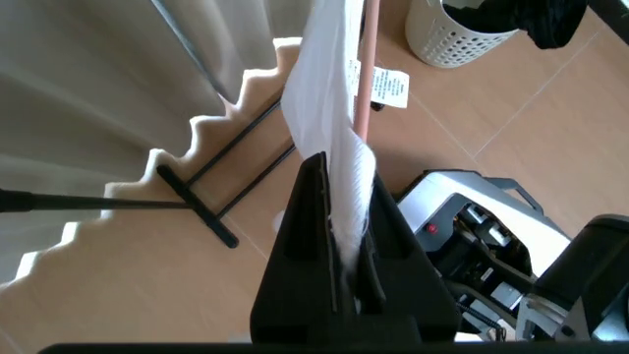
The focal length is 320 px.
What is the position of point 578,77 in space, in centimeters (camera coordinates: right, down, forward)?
(105.8, -39.4, 125.2)

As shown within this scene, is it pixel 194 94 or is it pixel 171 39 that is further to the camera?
pixel 194 94

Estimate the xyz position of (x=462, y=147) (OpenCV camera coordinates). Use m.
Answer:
(0.577, -0.114, 1.214)

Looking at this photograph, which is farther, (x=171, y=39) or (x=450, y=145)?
(x=450, y=145)

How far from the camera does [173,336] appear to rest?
1.070m

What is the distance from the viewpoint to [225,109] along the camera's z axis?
3.852 ft

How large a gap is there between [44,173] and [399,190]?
3.386 ft

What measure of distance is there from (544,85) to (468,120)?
34.7cm

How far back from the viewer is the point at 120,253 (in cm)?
109.4

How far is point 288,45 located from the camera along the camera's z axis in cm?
120.5

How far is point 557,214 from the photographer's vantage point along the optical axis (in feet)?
3.886

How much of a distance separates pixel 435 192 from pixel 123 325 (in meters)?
1.103

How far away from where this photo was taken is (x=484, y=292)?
89.0cm

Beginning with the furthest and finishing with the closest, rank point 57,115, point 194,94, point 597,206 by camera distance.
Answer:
point 597,206 > point 194,94 > point 57,115

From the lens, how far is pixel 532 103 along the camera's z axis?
4.059 ft

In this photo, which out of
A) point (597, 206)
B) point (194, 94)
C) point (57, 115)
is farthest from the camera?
point (597, 206)

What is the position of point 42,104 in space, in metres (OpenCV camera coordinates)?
(-0.460, -0.124, 0.546)

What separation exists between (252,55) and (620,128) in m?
1.423

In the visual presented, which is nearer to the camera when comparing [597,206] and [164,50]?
[164,50]

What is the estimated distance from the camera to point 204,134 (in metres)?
1.162

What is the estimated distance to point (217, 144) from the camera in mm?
1158

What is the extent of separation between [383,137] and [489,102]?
44.4cm

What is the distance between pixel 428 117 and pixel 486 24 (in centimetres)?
35.3
